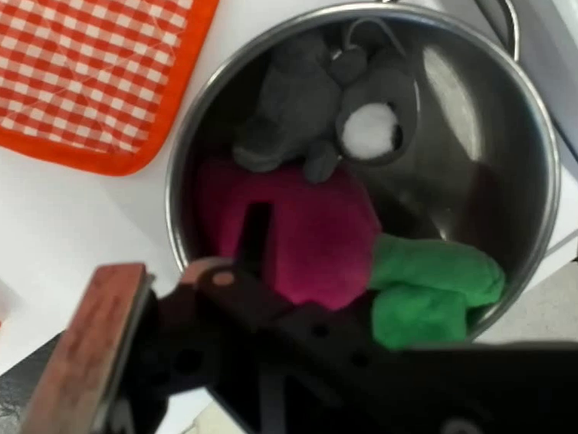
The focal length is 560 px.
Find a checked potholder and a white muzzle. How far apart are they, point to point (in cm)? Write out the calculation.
Checked potholder: at (47, 23), depth ≈ 20.5 cm
White muzzle: at (368, 130), depth ≈ 20.0 cm
Difference in the image plane ≈ 12.3 cm
Depth difference = 20.5 - 20.0 = 0.5 cm
Straight-line distance = √(difference in the image plane² + depth difference²) = √(12.3² + 0.5²) = 12.3 cm
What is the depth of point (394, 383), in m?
0.076
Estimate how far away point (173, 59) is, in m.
0.211
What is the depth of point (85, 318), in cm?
10.0
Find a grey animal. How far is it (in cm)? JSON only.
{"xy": [299, 103], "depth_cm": 19.1}
